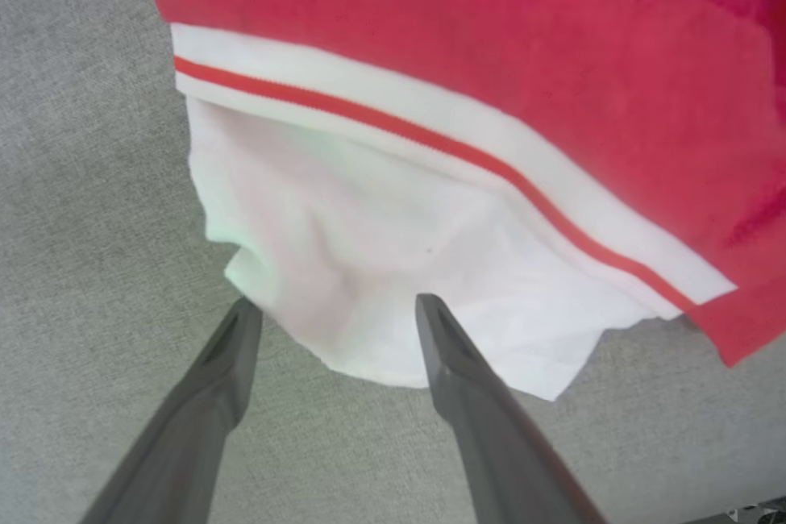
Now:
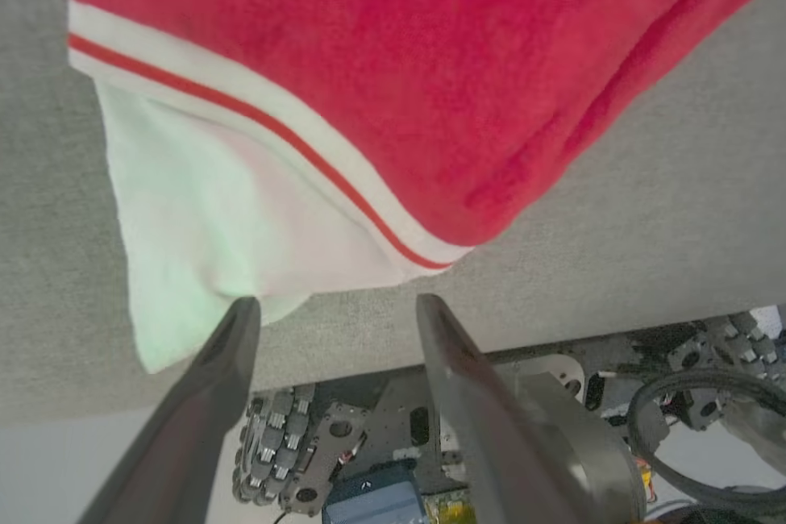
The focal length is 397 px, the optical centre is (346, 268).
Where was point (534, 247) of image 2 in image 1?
[626, 492]
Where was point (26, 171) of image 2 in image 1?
[226, 498]
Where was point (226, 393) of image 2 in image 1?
on the gripper
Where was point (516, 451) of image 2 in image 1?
on the gripper
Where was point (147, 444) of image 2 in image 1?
on the gripper
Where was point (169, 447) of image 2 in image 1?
on the gripper
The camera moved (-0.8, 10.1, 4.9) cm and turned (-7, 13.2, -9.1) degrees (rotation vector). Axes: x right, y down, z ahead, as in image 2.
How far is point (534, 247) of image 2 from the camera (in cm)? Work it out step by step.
Match in image 1: (626, 492)
Lens distortion: too large to triangulate
Depth by eye ≈ 15.7 cm
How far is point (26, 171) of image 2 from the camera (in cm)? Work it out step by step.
Match in image 1: (226, 498)
Lens distortion: too large to triangulate
Depth by eye ≈ 12.2 cm
